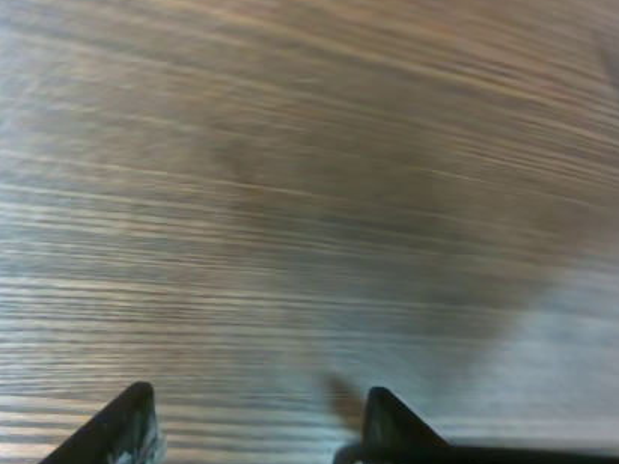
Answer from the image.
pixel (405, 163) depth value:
173 mm
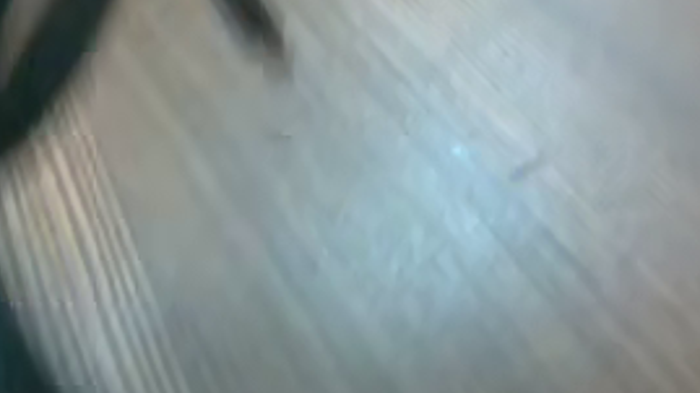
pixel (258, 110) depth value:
336 mm
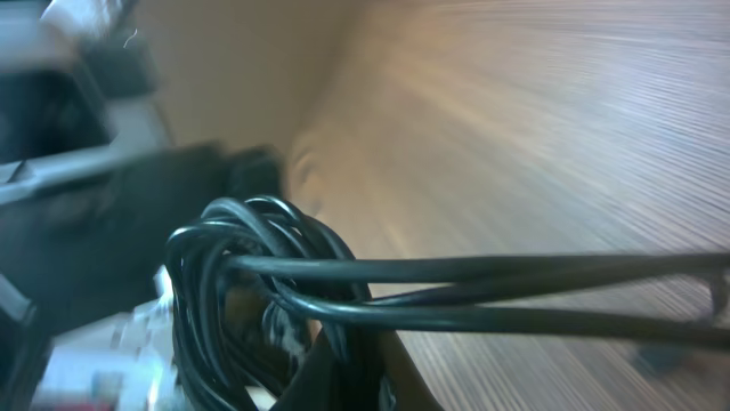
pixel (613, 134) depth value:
241 mm
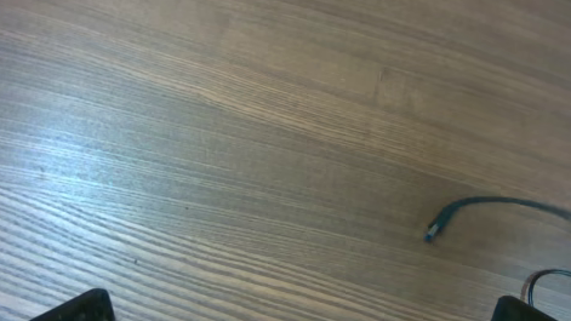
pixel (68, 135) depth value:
339 mm
